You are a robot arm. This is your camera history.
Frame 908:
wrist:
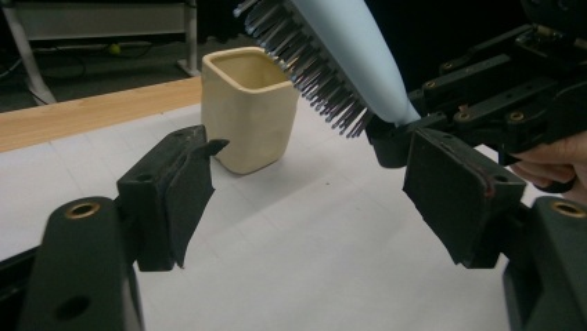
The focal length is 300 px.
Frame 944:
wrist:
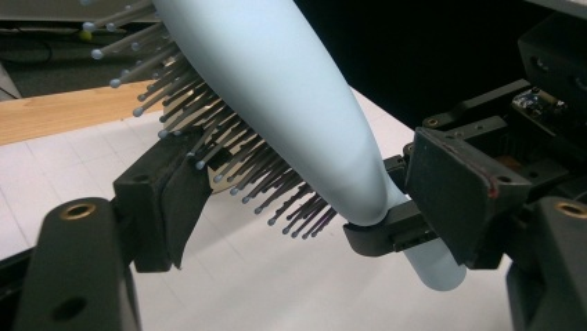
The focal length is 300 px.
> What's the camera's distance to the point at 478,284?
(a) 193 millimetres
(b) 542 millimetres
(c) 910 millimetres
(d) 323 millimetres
d
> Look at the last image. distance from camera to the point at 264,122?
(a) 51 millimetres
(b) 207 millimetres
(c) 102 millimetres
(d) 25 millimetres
c
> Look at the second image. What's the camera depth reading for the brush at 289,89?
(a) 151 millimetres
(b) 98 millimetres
b
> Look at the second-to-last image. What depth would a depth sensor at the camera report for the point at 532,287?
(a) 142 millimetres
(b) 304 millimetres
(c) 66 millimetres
c
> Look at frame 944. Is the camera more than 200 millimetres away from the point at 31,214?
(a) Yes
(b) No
a
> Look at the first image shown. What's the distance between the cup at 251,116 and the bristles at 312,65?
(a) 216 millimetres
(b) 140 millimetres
b
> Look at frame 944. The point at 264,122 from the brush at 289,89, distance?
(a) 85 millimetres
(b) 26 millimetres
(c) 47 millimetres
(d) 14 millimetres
d
